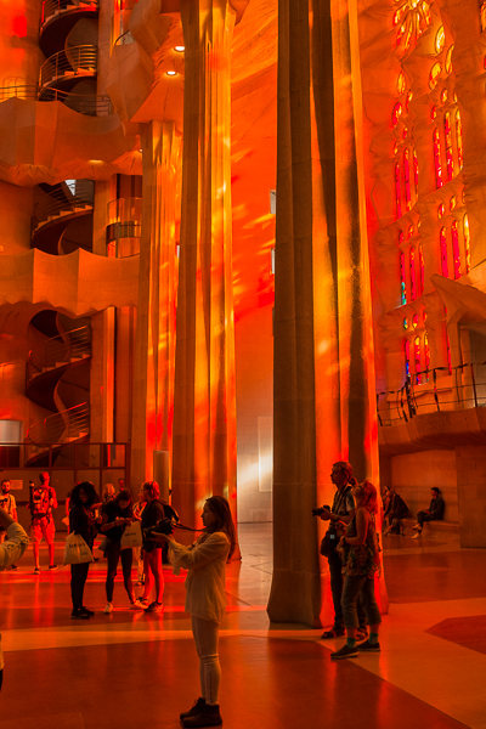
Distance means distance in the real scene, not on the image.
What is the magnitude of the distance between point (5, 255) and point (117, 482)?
844cm

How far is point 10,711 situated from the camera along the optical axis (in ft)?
15.0

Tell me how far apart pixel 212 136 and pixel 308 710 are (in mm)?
12811

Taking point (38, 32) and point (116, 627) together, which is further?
point (38, 32)

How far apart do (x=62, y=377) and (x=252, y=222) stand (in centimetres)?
954

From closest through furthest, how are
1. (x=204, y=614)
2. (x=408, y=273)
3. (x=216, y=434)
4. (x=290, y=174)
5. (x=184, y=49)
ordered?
1. (x=204, y=614)
2. (x=290, y=174)
3. (x=216, y=434)
4. (x=184, y=49)
5. (x=408, y=273)

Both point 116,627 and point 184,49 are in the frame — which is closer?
point 116,627

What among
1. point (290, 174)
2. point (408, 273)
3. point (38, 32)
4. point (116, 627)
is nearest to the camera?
point (116, 627)

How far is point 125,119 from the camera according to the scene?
20938 mm

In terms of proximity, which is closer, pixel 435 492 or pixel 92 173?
pixel 435 492

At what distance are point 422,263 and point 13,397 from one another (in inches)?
626

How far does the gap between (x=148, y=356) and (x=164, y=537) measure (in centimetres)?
1601

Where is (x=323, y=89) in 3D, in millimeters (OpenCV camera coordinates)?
(969, -3301, 8766)

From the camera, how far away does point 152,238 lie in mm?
20594

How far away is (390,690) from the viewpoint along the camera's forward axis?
16.3 feet

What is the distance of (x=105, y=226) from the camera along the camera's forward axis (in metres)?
28.0

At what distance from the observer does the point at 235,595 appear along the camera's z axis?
9469 mm

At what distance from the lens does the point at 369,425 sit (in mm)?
8242

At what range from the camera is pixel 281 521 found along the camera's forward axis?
8141 mm

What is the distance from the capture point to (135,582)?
10.8 meters

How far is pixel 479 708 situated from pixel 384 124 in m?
25.2

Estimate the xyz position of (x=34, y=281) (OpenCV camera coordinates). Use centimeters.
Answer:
(-685, -274, 2403)

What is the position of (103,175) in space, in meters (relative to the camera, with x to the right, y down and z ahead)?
(-5.11, -6.94, 26.84)
